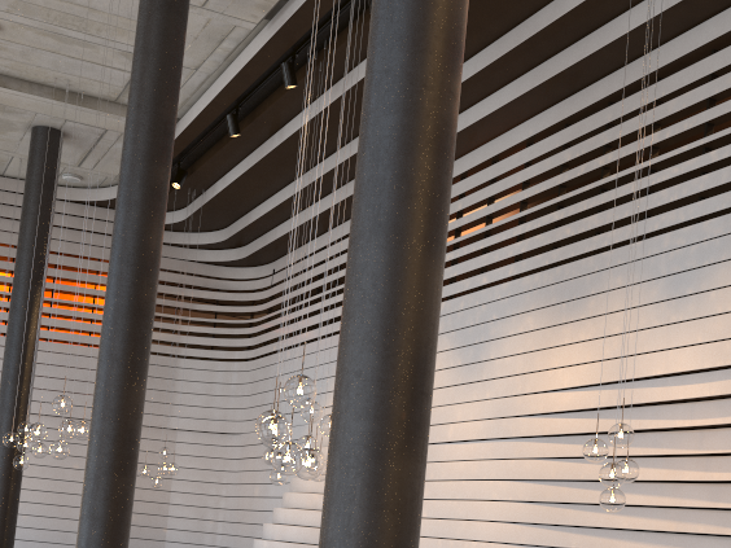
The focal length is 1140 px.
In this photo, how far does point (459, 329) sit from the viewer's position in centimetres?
1095

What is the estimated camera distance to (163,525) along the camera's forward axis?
52.5 ft

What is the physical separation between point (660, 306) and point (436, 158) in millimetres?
4362

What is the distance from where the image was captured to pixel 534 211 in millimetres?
10193

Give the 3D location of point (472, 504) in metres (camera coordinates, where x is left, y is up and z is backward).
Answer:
(-0.96, -2.04, -10.03)

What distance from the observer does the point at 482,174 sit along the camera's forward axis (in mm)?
11297

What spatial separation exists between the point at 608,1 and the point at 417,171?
4.96 m

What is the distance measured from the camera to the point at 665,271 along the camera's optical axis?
832cm

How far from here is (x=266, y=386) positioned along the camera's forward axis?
15422 mm

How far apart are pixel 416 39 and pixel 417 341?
44.8 inches

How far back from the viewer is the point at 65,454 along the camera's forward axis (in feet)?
30.7

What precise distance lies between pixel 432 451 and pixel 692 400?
135 inches

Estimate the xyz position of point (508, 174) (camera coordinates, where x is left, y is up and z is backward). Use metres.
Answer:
(-1.33, 0.91, -10.96)

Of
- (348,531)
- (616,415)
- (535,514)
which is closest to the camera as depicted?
(348,531)

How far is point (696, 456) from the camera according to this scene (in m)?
8.16

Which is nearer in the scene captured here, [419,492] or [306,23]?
[419,492]

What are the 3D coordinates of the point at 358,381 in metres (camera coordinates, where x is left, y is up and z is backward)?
(0.03, -0.39, -4.18)

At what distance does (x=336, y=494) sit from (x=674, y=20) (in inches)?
222

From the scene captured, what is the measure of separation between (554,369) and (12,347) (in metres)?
6.77

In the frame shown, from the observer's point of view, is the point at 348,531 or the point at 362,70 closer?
the point at 348,531

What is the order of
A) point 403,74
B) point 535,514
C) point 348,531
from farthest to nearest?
point 535,514
point 403,74
point 348,531

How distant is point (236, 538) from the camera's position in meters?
15.4

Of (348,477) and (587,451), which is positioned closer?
(348,477)
